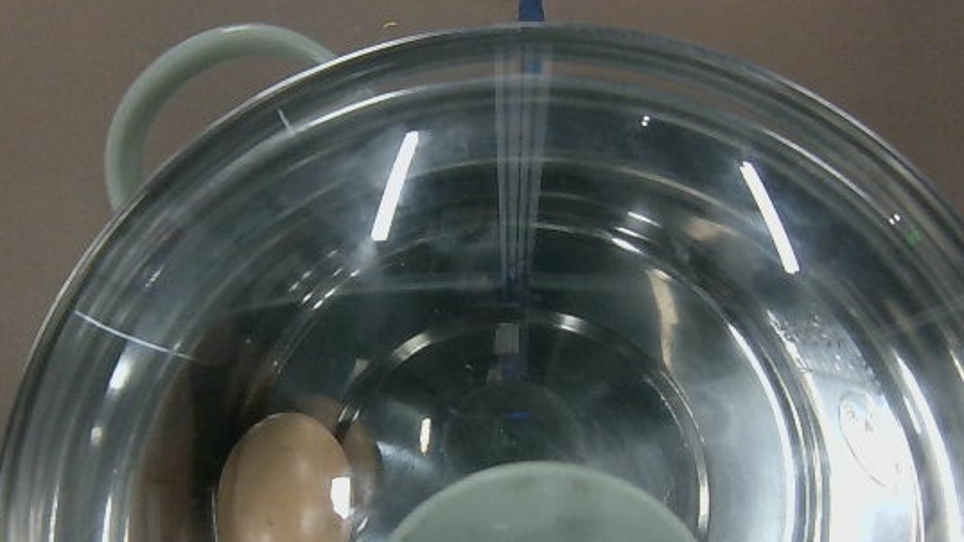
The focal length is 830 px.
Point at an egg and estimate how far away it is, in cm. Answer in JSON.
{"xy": [286, 485], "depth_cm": 25.3}
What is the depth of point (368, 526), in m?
0.276
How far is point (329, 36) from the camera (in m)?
0.318
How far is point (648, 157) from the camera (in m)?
0.200
